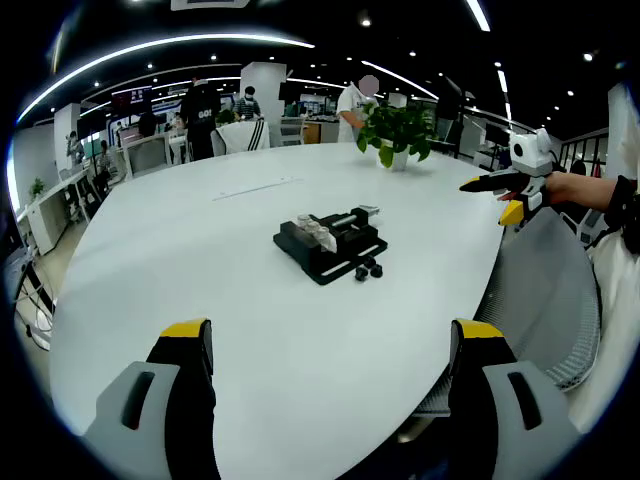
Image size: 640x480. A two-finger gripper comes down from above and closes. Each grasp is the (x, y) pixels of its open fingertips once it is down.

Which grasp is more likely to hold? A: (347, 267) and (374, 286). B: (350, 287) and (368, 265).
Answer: A

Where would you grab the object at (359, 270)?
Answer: [[348, 269], [372, 283]]

